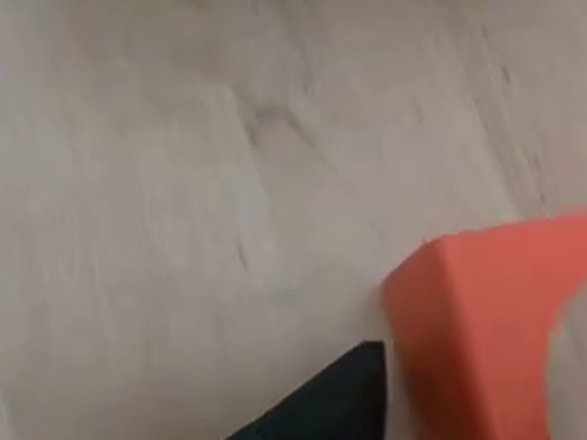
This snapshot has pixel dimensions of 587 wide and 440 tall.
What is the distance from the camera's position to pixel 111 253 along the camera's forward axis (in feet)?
0.357

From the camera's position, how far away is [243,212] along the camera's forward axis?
0.113 metres

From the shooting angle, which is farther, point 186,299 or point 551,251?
point 186,299

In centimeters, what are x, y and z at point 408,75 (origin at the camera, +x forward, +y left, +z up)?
(12.5, -2.2, 2.8)

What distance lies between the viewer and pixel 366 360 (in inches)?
3.70

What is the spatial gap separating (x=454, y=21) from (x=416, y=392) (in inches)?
2.95

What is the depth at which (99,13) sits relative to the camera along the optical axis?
0.396ft

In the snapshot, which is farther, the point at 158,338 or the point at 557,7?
the point at 557,7

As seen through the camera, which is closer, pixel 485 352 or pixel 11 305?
pixel 485 352

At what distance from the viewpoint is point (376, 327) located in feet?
0.359

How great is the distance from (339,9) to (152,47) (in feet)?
0.115

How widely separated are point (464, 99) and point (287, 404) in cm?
7.3

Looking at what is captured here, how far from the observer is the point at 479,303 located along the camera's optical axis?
8.1 centimetres

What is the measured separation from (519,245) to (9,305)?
0.075 metres

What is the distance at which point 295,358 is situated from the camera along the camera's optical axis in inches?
4.21

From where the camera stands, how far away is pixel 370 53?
125 mm

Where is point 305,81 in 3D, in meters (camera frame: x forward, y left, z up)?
(0.122, -0.003, 0.025)

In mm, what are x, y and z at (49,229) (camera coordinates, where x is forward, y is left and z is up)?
(109, 36, -2)

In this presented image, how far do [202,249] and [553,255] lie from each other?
0.184ft

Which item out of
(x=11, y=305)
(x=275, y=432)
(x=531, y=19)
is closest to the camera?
(x=275, y=432)

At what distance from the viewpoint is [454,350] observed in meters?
0.083

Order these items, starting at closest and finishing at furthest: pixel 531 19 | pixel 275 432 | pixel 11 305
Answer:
pixel 275 432
pixel 11 305
pixel 531 19

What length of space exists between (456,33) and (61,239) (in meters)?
0.081
